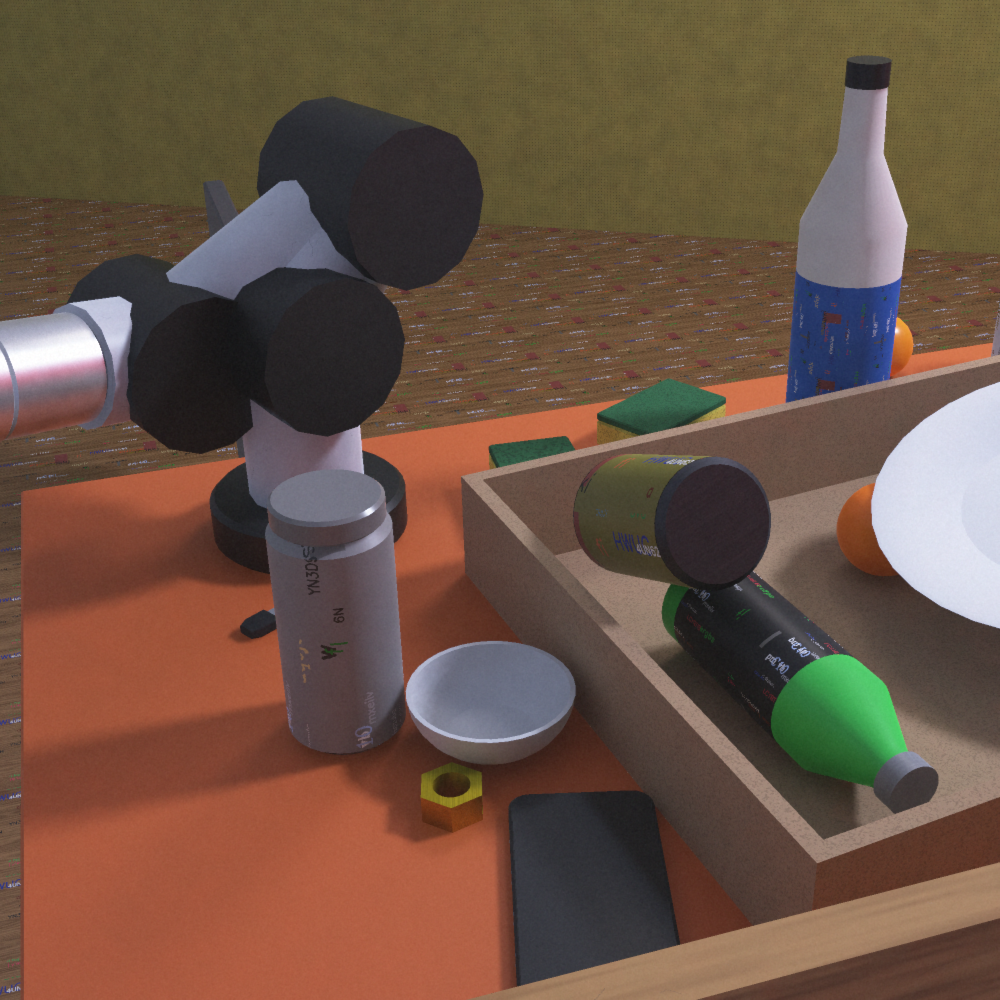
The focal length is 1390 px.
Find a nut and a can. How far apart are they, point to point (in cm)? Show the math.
Nut: at (451, 797), depth ≈ 72.5 cm
Can: at (673, 519), depth ≈ 75.1 cm
Difference in the image plane ≈ 18.7 cm
Depth difference = 75.1 - 72.5 = 2.6 cm
Straight-line distance = √(difference in the image plane² + depth difference²) = √(18.7² + 2.6²) = 18.9 cm
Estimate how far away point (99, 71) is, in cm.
422.2
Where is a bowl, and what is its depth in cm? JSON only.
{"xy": [491, 701], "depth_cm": 81.7}
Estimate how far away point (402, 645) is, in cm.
87.9
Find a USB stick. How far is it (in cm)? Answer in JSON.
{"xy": [259, 624], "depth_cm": 88.9}
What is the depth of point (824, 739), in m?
0.718
